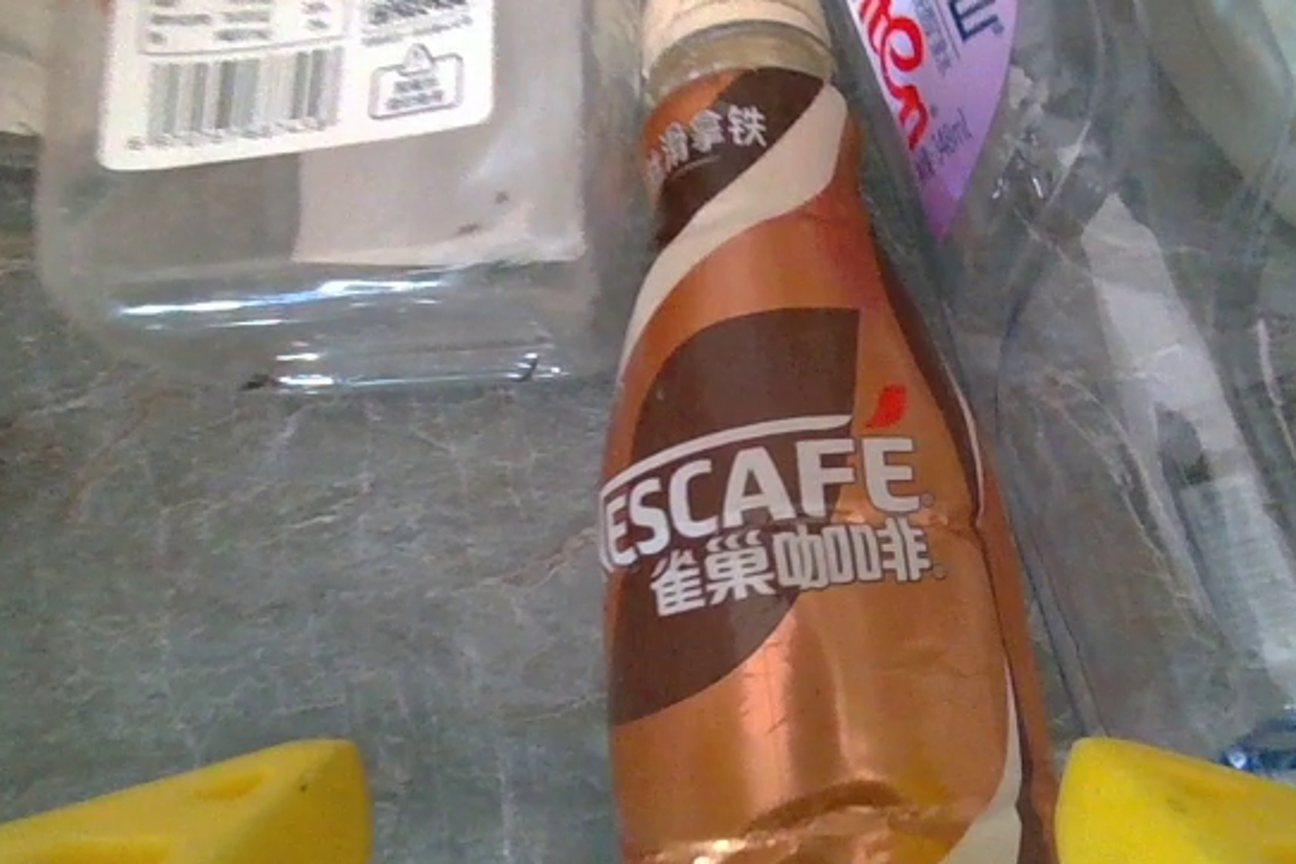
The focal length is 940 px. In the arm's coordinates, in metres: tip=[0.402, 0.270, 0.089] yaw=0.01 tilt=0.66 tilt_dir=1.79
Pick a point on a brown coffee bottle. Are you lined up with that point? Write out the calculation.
Brown coffee bottle: at (807, 583)
Where the gripper would land, going straight down: (727, 765)
Error right in the image ≈ 0.009 m
Error up in the image ≈ 0.020 m
Image right, in the arm's axes = (cos(yaw), sin(yaw)) = (cos(0.01), sin(0.01)) = (1.000, 0.010)
Image up, in the arm's axes = (-sin(yaw), cos(yaw)) = (-0.010, 1.000)
Move = error right × image right + error up × image up = 0.009 × (1.000, 0.010) + 0.020 × (-0.010, 1.000) = (0.009, 0.020) m
Target = tip + move = (0.402, 0.270) + (0.009, 0.020) = (0.411, 0.290) m
Distance to move = √(0.009² + 0.020²) = 0.022 m
Lined up (within 0.02 m)? 0.022 ≥ 0.02, so no
